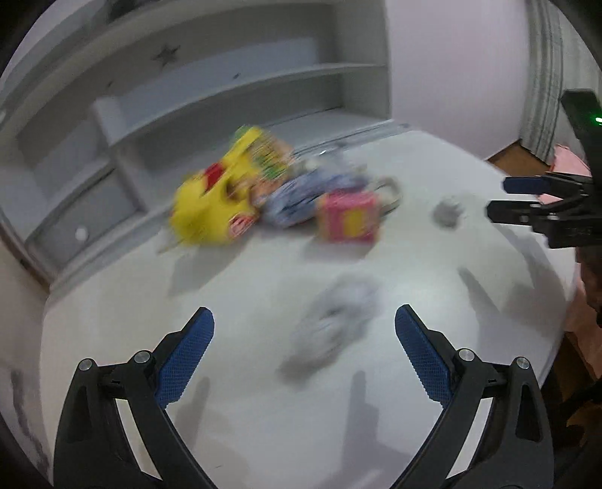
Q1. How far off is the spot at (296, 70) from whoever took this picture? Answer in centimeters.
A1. 32 centimeters.

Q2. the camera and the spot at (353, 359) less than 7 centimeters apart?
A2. No.

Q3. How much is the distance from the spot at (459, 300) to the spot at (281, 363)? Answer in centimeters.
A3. 15 centimeters.

